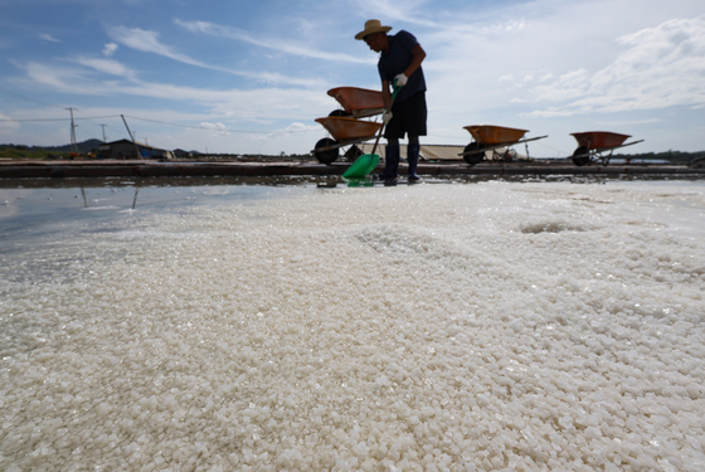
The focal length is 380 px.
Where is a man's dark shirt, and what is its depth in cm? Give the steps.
Location: (400, 64)
Opposite edges: (395, 34), (408, 97)
Apparent size = √((408 - 395)² + (97 - 34)²) = 64 px
Actual size ≈ 61.1 cm
Depth = focal length · actual size / apparent size = 380 · 61.1 / 64 = 362.8 cm
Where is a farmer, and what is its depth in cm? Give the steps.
Location: (407, 98)
Opposite edges: (390, 27), (411, 180)
Apparent size = √((411 - 390)² + (180 - 27)²) = 154 px
Actual size ≈ 149.7 cm
Depth = focal length · actual size / apparent size = 380 · 149.7 / 154 = 369.4 cm
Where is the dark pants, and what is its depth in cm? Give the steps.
Location: (408, 117)
Opposite edges: (390, 139), (424, 92)
Apparent size = √((424 - 390)² + (139 - 92)²) = 58 px
Actual size ≈ 56.4 cm
Depth = focal length · actual size / apparent size = 380 · 56.4 / 58 = 369.5 cm
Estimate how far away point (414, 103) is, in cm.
365.2
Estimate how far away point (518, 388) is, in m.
1.045
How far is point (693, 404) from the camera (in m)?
1.011
